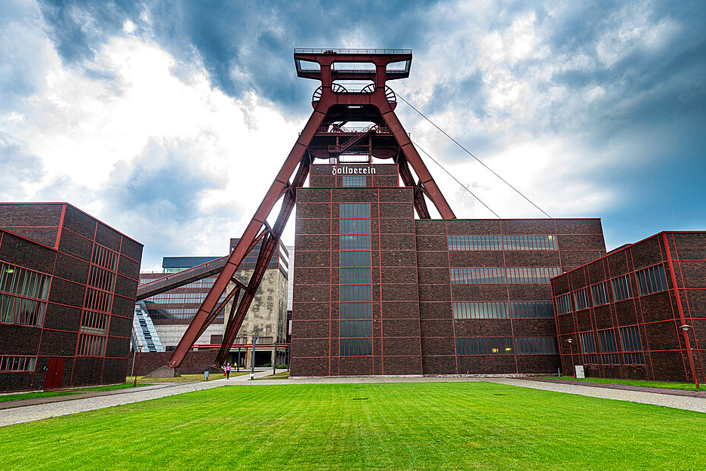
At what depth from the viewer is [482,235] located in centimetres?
4652

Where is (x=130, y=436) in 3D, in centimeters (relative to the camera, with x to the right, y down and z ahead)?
(-557, 504, 1032)

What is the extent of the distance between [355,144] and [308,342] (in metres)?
25.2

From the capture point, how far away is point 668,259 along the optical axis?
1042 inches

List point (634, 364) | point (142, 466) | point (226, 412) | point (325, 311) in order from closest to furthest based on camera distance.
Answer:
point (142, 466), point (226, 412), point (634, 364), point (325, 311)

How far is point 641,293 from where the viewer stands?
2913 cm

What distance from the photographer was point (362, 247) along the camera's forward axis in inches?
1770

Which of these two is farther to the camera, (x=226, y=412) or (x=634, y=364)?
(x=634, y=364)

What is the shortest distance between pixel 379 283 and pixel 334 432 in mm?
33356

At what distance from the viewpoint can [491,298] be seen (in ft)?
146

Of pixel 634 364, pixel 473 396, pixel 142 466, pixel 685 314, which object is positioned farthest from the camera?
pixel 634 364

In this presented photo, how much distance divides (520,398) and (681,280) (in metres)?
16.0

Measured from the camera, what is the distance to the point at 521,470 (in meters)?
6.92

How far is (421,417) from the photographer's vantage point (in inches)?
511

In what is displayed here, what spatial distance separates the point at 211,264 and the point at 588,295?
51818 millimetres

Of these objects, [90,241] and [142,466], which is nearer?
[142,466]

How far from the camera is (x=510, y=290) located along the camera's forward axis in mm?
44743

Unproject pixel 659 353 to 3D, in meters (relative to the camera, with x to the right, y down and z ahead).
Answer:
(21.06, 8.11, 27.57)

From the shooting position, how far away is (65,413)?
52.5 ft

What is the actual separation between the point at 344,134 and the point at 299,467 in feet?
153

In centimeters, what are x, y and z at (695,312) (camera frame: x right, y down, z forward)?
(2175, 491, 2544)

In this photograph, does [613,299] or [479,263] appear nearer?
[613,299]

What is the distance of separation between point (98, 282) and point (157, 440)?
1218 inches
